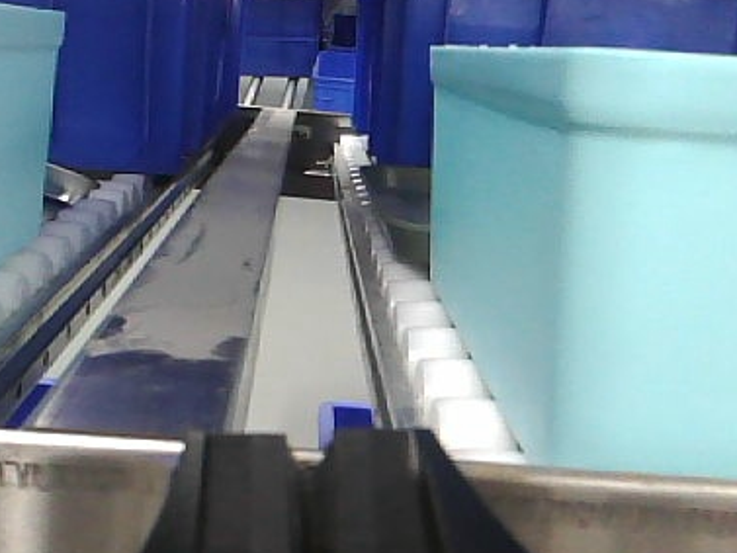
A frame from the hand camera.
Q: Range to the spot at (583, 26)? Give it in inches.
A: 25.9 in
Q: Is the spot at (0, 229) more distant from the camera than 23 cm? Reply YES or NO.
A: YES
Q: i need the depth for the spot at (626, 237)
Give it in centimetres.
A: 22.2 cm
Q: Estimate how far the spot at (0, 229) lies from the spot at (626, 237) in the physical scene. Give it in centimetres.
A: 27.8 cm
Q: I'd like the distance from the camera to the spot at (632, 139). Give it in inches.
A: 8.2 in
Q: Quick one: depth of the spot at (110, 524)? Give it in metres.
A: 0.210 m
